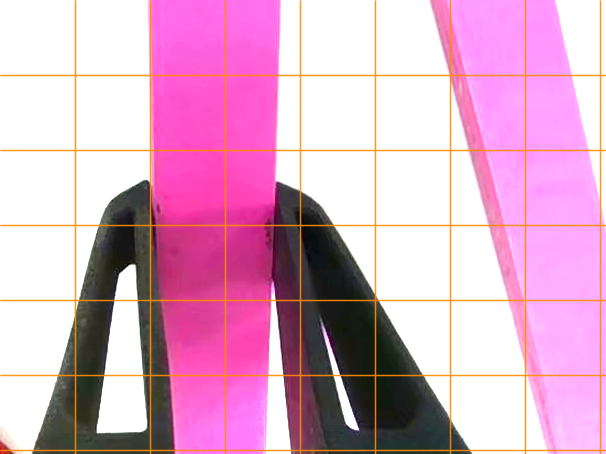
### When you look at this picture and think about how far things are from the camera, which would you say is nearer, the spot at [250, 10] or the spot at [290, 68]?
the spot at [250, 10]

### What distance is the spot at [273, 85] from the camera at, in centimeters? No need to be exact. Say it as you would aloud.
eleven centimetres

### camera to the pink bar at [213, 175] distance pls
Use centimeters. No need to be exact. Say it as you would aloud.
eleven centimetres

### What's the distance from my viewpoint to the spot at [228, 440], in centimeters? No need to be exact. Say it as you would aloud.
thirteen centimetres

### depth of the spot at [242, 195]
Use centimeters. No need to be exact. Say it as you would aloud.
eleven centimetres

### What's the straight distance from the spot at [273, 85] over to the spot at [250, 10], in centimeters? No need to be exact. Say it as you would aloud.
one centimetre

